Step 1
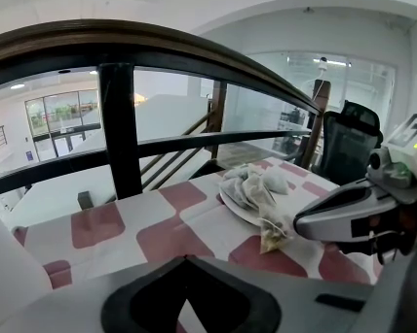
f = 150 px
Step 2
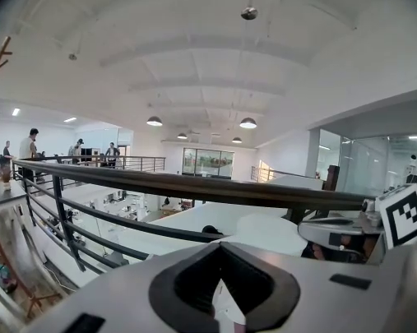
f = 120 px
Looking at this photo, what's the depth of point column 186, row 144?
6368 mm
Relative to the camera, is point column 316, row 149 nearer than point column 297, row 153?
Yes
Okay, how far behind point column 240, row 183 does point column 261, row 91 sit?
3129 mm
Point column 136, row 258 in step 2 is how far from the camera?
462 mm
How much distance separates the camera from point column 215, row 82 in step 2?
3532 mm
